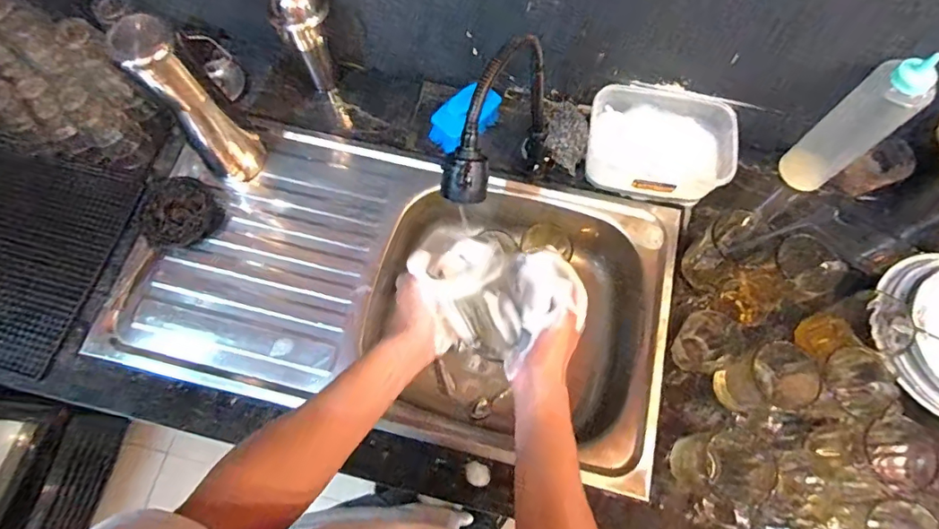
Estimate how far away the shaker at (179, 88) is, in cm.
66.5
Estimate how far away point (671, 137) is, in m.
0.699
